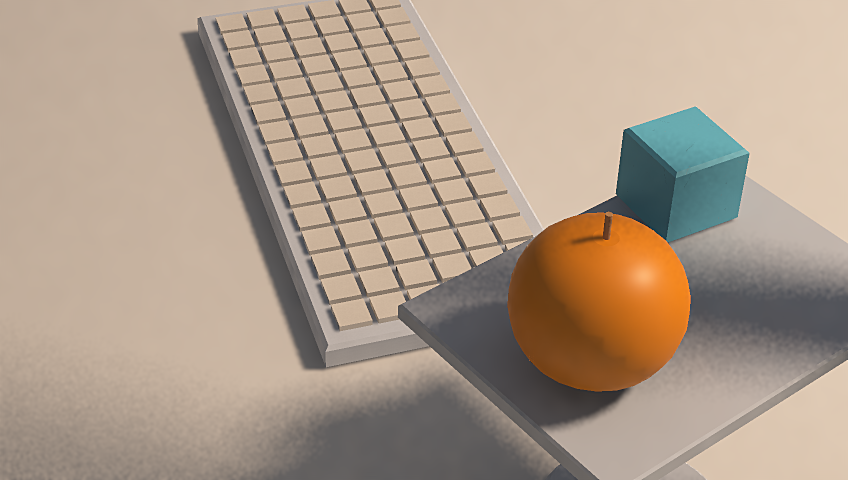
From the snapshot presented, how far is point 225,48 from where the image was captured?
0.932m

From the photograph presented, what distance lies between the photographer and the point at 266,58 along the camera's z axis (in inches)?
36.19

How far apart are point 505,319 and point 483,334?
0.038 feet

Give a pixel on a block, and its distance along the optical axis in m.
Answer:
(681, 173), 0.601 m

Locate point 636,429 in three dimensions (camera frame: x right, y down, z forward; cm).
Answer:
(7.3, 6.5, 54.6)

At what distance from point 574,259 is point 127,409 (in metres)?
0.280

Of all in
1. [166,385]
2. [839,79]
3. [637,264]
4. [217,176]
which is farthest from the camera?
[839,79]

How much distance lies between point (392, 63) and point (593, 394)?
1.310 feet

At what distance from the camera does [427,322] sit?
58.5 centimetres

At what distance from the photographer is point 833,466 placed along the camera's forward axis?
0.708m

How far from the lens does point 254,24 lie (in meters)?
0.947

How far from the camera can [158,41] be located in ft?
3.155

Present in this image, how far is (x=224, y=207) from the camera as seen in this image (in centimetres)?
84.0

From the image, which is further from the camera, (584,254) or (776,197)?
(776,197)

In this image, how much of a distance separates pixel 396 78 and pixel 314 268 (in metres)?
0.167

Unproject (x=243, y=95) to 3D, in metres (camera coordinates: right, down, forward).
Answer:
(-0.101, -0.081, 0.895)

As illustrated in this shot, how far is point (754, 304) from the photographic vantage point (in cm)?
59.6

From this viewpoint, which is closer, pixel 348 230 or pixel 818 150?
pixel 348 230
